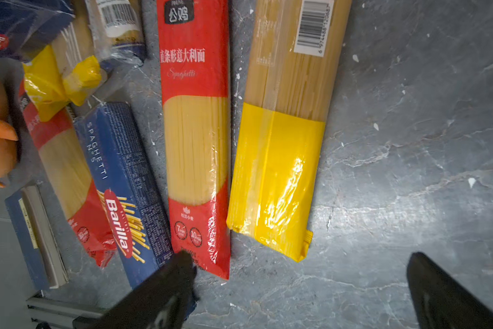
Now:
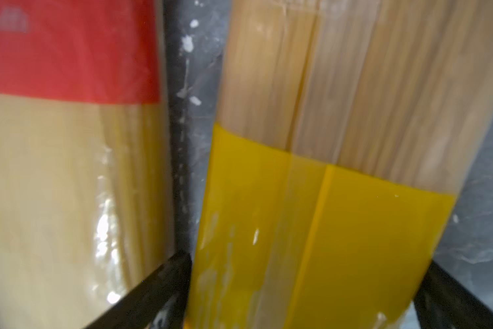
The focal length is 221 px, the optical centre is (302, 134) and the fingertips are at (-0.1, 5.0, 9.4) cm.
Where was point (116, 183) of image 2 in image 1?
[213, 124]
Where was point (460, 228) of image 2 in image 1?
[344, 149]
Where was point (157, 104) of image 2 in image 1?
[227, 97]
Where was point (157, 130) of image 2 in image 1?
[226, 107]
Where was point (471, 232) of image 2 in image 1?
[349, 151]
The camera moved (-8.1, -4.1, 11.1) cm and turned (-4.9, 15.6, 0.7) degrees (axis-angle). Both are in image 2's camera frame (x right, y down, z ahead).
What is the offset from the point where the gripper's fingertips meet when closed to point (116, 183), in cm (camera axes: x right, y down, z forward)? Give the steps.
Match in image 1: (213, 124)
Lens distortion: small
Without the rotation = (213, 124) rotated by (4.9, -15.6, -0.7) degrees = (131, 103)
Disparity in y = 103 − 183 = -80 px
Pixels from centre = 103 − 134 = -31 px
Depth = (focal length × move down − pixels from centre × move ahead) ÷ disparity = (221 × (-4.1) − (-31) × 11.1) ÷ (-80) = (-906.1 − (-344.1)) ÷ (-80) = -562 ÷ (-80) = 7.0 cm
Right of the camera = (x − centre x) × depth ÷ focal length = (116 − 302) × 7.0 ÷ 221 = -5.9 cm
Down from the camera = (y − centre y) × depth ÷ focal length = (183 − 134) × 7.0 ÷ 221 = 1.6 cm
Offset = (right, down, depth) − fingertips = (-5.9, 1.6, 7.0) − (-0.1, 5.0, 9.4) = (-5.8, -3.4, -2.4) cm
Between the fingers? no
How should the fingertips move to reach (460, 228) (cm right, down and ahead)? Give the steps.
Match in image 1: (344, 149)
Lens distortion: small
Without the rotation = (344, 149) rotated by (4.9, -15.6, -0.7) degrees = (283, 130)
Disparity in x = 283 − 460 = -177 px
Pixels from centre = 283 − 302 = -19 px
Depth = (focal length × move right − pixels from centre × move ahead) ÷ disparity = (221 × (-8.1) − (-19) × 11.1) ÷ (-177) = (-1790.1 − (-210.9)) ÷ (-177) = -1579.2 ÷ (-177) = 8.9 cm
Right of the camera ≈ 6.4 cm
Down from the camera ≈ 3.6 cm
Offset = (right, down, depth) − fingertips = (6.4, 3.6, 8.9) − (-0.1, 5.0, 9.4) = (6.5, -1.4, -0.5) cm
Between the fingers? no
